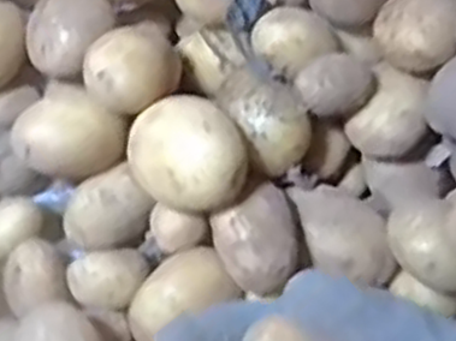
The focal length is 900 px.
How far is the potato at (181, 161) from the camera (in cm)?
38.1
